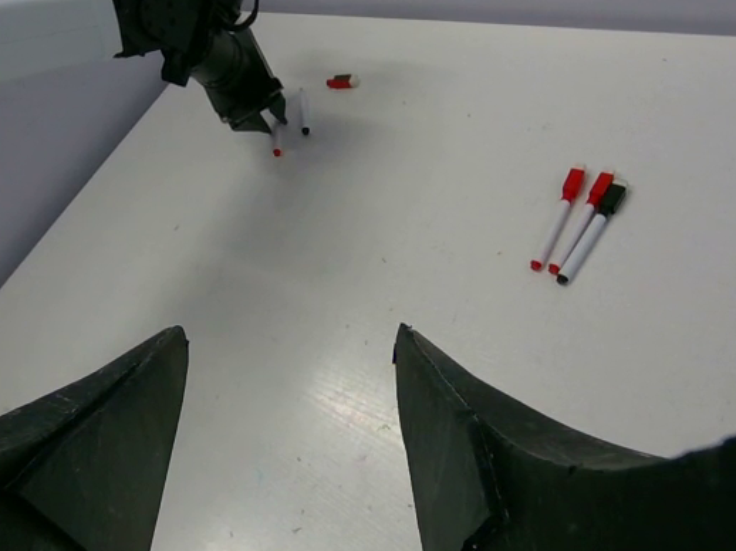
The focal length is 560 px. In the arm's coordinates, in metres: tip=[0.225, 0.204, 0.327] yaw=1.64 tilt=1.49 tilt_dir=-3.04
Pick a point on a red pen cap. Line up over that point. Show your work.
Red pen cap: at (573, 183)
Spot straight below the gripper: (482, 539)
Error right in the picture ≈ 0.130 m
Error up in the picture ≈ 0.282 m
Picture right, in the arm's axes = (cos(yaw), sin(yaw)) = (cos(1.64), sin(1.64)) = (-0.069, 0.998)
Picture up, in the arm's axes = (-sin(yaw), cos(yaw)) = (-0.998, -0.069)
Move = error right × picture right + error up × picture up = 0.130 × (-0.069, 0.998) + 0.282 × (-0.998, -0.069) = (-0.290, 0.110) m
Target = tip + move = (0.225, 0.204) + (-0.290, 0.110) = (-0.065, 0.314) m
Length of the move = √((-0.290)² + 0.110²) = 0.310 m
Lined up before moving (within 0.02 m)? 0.310 ≥ 0.02, so no
